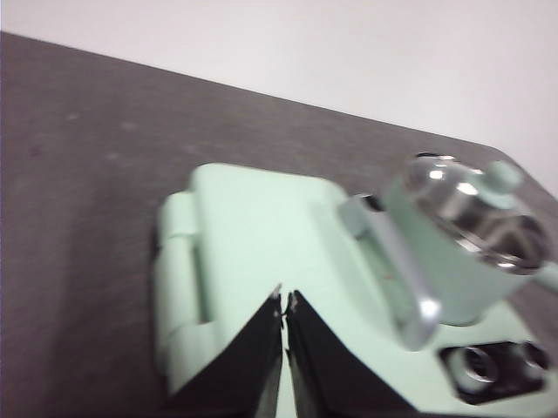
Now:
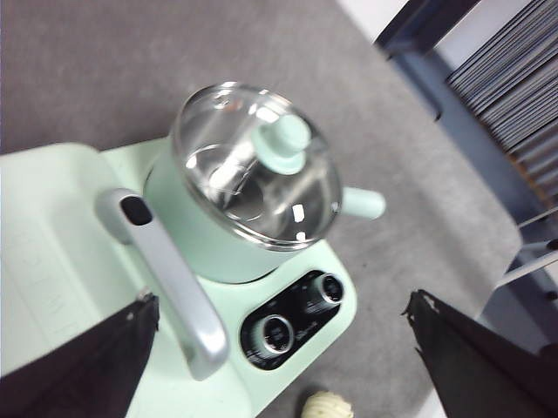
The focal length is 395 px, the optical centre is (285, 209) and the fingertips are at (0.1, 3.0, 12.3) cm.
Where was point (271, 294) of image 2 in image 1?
[472, 343]
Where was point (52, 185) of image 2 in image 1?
[310, 195]
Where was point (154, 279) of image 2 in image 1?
[381, 259]
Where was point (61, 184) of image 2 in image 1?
[316, 197]
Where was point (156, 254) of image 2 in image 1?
[387, 234]
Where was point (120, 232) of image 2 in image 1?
[357, 223]
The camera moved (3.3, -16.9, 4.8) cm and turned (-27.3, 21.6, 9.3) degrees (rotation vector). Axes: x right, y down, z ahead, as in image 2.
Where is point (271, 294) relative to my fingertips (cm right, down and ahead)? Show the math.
In image 1: (472, 343)
Lens distortion: small
Without the rotation = (472, 343) rotated by (27.3, -21.6, -9.3) degrees = (308, 128)
Parallax in y = 128 − 294 = -166 px
Pixels from centre = 128 − 209 = -81 px
Depth = (focal length × move down − pixels from centre × move ahead) ÷ parallax = (395 × (-16.9) − (-81) × 4.8) ÷ (-166) = (-6675.5 − (-388.8)) ÷ (-166) = -6286.7 ÷ (-166) = 37.9 cm
Right of the camera = (x − centre x) × depth ÷ focal length = (271 − 285) × 37.9 ÷ 395 = -1.3 cm
Down from the camera = (y − centre y) × depth ÷ focal length = (294 − 209) × 37.9 ÷ 395 = 8.2 cm
Offset = (right, down, depth) − fingertips = (-1.3, 8.2, 37.9) − (0.1, 3.0, 12.3) = (-1.4, 5.2, 25.6) cm
Is that point where the fingertips would close? no
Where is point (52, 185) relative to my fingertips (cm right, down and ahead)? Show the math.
In image 1: (310, 195)
Lens distortion: small
Without the rotation = (310, 195) rotated by (27.3, -21.6, -9.3) degrees = (125, -12)
Parallax in y = -12 − 185 = -197 px
Pixels from centre = -12 − 209 = -221 px
Depth = (focal length × move down − pixels from centre × move ahead) ÷ parallax = (395 × (-16.9) − (-221) × 4.8) ÷ (-197) = (-6675.5 − (-1060.8)) ÷ (-197) = -5614.7 ÷ (-197) = 28.5 cm
Right of the camera = (x − centre x) × depth ÷ focal length = (52 − 285) × 28.5 ÷ 395 = -16.8 cm
Down from the camera = (y − centre y) × depth ÷ focal length = (185 − 209) × 28.5 ÷ 395 = -1.7 cm
Offset = (right, down, depth) − fingertips = (-16.8, -1.7, 28.5) − (0.1, 3.0, 12.3) = (-16.9, -4.7, 16.2) cm
Is that point where the fingertips would close? no
